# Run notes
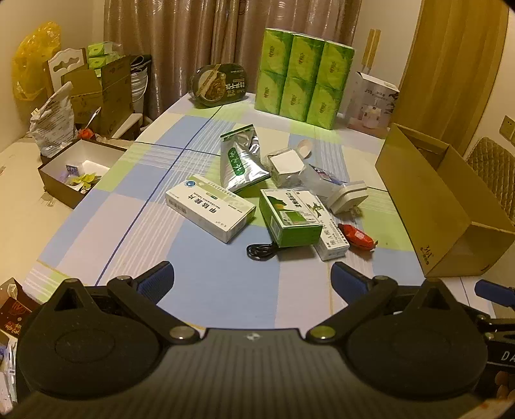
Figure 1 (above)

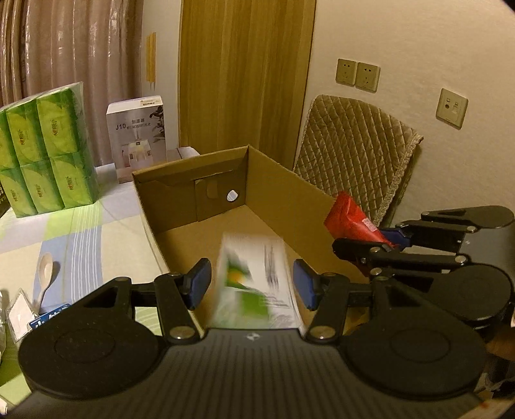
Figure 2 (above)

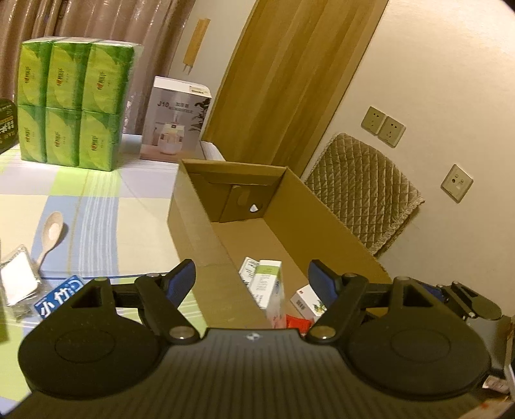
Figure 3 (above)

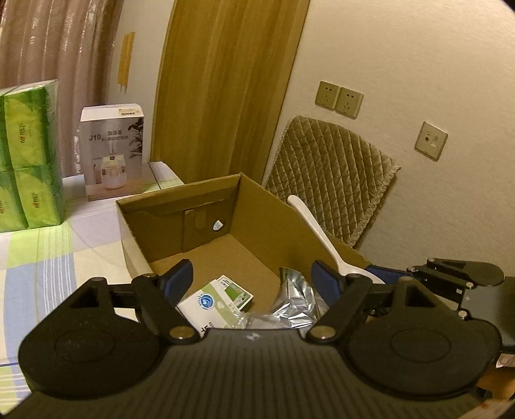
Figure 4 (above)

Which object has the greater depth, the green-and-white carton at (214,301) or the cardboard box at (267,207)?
The cardboard box is the more distant one.
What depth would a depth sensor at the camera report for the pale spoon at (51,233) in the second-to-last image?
The depth is 265 millimeters.
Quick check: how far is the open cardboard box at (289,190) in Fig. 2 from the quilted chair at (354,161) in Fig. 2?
Around 439 millimeters, point to point.
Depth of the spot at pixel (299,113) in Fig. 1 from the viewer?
About 672 millimeters from the camera.
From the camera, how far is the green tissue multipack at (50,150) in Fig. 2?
About 345 millimeters from the camera.
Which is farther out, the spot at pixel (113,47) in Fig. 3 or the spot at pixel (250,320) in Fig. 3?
Looks like the spot at pixel (113,47) in Fig. 3.
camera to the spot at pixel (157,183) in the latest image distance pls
Roughly 557 millimeters from the viewpoint.
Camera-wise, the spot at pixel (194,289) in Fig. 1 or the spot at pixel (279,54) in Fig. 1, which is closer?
The spot at pixel (194,289) in Fig. 1 is nearer the lens.
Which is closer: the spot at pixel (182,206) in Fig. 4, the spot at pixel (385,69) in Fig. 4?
The spot at pixel (182,206) in Fig. 4 is closer.
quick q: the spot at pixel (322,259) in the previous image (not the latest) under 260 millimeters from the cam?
no
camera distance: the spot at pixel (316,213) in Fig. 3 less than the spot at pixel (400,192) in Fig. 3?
yes
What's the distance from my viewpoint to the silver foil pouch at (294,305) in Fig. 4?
269 millimeters or so.
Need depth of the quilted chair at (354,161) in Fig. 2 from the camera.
It's 700 millimeters away.
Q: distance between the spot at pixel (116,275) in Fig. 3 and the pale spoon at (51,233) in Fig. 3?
~127 millimeters
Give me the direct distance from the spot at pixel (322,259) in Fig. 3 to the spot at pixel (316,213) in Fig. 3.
It's about 80 millimeters.
